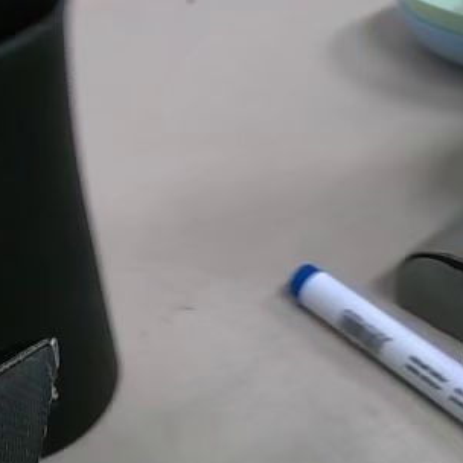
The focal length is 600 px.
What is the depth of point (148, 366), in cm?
20.1
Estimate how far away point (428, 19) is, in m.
0.32
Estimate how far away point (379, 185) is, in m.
0.27
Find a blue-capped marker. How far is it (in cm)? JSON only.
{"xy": [411, 357], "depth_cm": 17.8}
